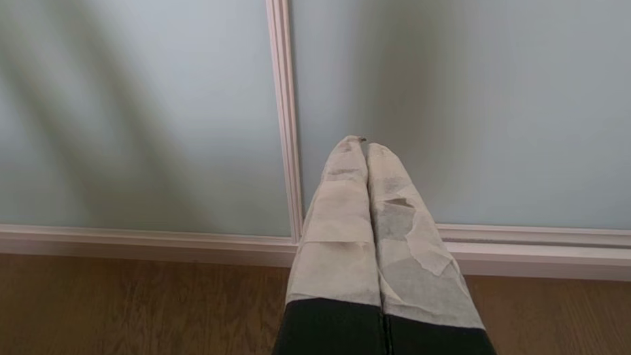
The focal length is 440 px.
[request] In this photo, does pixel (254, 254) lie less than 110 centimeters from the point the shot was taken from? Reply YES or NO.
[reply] YES.
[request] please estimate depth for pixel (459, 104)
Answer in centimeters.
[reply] 52.1 centimeters.
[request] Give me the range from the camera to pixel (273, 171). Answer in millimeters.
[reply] 635 millimeters.
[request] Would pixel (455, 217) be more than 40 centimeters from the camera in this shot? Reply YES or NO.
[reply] YES.
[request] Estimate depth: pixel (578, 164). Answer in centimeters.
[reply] 60.6 centimeters.
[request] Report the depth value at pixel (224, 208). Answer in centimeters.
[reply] 72.4 centimeters.
